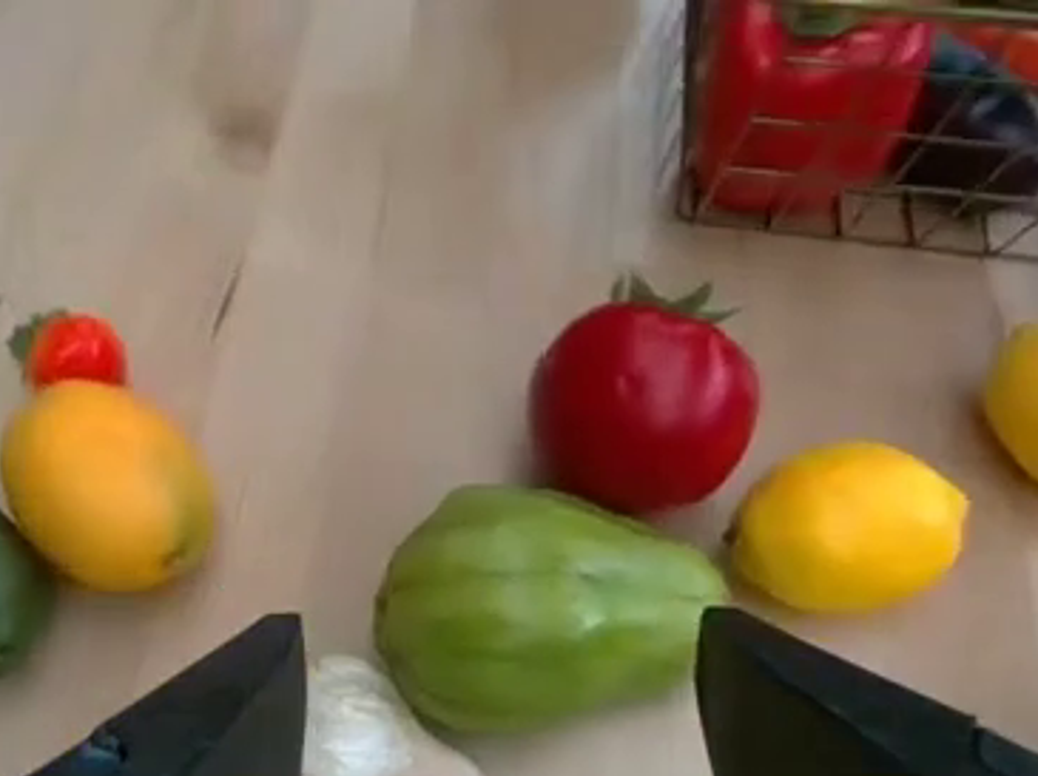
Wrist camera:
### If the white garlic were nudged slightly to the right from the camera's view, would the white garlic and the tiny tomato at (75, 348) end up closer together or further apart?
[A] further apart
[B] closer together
A

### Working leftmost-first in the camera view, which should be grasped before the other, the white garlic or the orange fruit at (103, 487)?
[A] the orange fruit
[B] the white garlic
A

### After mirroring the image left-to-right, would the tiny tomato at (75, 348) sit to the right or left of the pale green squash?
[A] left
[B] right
B

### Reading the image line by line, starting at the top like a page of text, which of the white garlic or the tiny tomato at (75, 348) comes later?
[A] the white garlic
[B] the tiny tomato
A

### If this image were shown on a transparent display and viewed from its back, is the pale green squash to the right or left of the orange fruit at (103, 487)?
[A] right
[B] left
B

